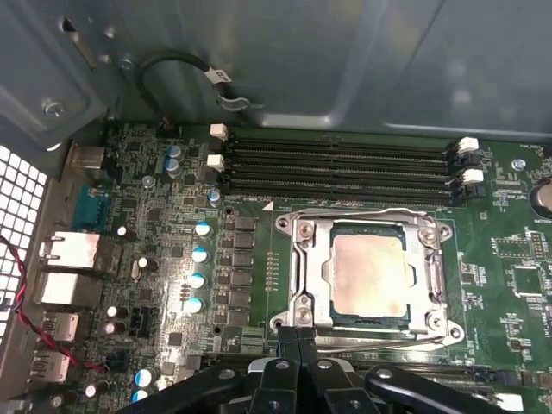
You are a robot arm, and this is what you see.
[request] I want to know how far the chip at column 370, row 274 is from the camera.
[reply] 18.2 centimetres
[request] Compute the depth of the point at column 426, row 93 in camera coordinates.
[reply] 18.3 centimetres
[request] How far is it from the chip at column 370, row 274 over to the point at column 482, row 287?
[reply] 6.6 centimetres
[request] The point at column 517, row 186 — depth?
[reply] 20.9 centimetres
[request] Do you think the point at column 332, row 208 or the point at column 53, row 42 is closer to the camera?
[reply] the point at column 53, row 42
